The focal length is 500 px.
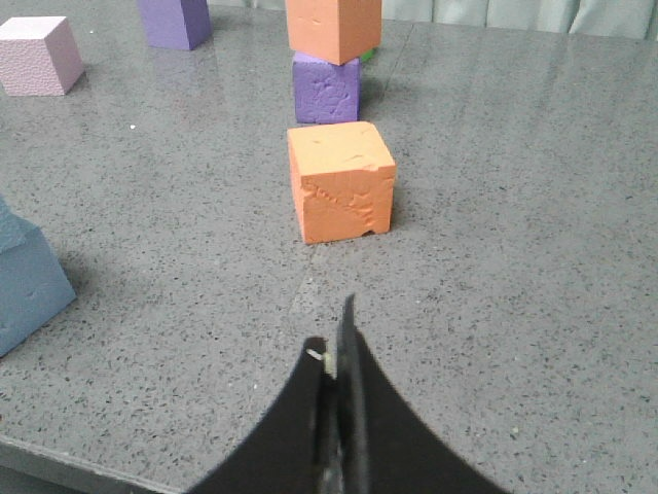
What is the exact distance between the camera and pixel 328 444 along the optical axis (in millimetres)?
90

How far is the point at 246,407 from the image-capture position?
266 millimetres

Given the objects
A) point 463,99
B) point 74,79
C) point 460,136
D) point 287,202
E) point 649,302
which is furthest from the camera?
point 74,79

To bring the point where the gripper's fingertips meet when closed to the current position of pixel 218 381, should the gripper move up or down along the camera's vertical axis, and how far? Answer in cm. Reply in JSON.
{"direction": "down", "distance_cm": 4.8}

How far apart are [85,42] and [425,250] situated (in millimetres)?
537

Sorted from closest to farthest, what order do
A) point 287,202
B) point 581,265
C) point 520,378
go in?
point 520,378
point 581,265
point 287,202

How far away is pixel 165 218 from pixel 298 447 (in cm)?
33.4

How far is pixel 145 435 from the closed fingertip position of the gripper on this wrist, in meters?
0.18

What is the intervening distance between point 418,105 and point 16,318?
38.9 centimetres

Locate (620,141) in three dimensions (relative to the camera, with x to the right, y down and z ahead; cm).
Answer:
(26.1, -8.3, 45.3)

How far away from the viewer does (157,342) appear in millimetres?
297

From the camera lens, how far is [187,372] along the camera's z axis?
282mm

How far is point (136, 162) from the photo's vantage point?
1.442ft

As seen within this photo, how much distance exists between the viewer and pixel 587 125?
475 millimetres

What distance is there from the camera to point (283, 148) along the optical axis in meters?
0.45

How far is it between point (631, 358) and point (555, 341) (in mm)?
40

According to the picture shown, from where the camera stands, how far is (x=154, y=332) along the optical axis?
0.30m

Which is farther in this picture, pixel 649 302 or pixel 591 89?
pixel 591 89

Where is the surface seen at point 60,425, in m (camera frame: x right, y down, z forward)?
(-0.135, 0.097, 0.260)

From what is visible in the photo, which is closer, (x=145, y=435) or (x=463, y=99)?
(x=145, y=435)

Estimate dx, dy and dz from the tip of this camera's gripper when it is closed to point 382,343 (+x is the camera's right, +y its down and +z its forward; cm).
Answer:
(3.0, 3.1, 17.8)

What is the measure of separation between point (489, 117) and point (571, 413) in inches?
12.12

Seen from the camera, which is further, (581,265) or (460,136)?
(460,136)

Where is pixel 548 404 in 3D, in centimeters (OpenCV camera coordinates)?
(11.5, 8.8, 26.4)

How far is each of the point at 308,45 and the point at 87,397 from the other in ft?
1.07

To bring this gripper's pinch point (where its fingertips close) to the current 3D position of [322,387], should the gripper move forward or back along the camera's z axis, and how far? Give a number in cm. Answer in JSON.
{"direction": "back", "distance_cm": 2.5}

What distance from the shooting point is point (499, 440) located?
0.820 feet
